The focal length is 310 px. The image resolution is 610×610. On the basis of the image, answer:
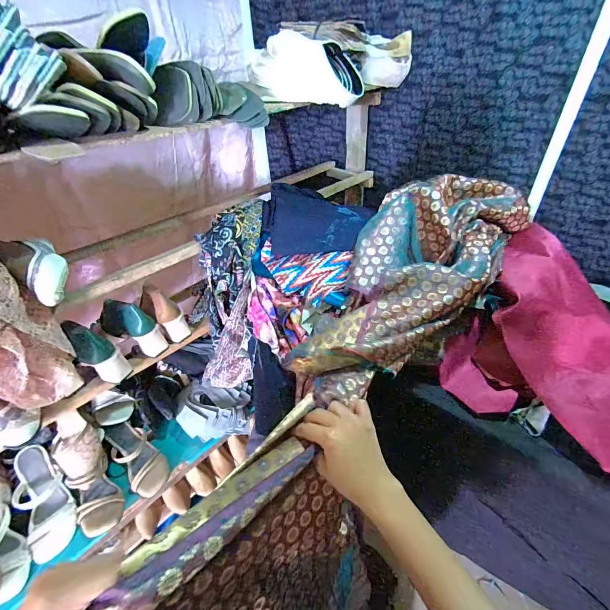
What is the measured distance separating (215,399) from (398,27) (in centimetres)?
112.4

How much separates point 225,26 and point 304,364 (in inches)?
46.62

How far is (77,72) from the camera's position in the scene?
44.4cm

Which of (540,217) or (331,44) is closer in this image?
(331,44)

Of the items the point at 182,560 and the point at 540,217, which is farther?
the point at 540,217

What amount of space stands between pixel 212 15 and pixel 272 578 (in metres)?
1.414

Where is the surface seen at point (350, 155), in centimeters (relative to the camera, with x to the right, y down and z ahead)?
(15.5, -50.8, 106.5)

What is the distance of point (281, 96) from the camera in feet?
2.404

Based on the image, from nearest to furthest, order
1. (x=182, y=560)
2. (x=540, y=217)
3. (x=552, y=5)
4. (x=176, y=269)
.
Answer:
(x=182, y=560)
(x=552, y=5)
(x=540, y=217)
(x=176, y=269)

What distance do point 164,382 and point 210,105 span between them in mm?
679

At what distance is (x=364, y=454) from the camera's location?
35.9 centimetres

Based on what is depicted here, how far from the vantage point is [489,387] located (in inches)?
21.93

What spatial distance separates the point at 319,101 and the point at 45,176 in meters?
0.684

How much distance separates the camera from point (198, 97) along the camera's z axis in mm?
551

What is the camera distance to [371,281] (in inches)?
21.87

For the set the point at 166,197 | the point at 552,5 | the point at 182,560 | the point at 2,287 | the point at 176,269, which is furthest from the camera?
the point at 176,269

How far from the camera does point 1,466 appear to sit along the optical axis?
735 mm

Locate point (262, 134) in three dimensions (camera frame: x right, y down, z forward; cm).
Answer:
(-16.4, -65.3, 120.1)

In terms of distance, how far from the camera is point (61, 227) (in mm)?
840

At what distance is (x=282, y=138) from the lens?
122.8 cm

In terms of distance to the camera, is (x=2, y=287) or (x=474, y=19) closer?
(x=2, y=287)

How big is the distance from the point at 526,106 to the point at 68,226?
1209mm

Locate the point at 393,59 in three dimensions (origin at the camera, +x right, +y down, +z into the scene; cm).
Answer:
(22.8, -63.5, 80.8)
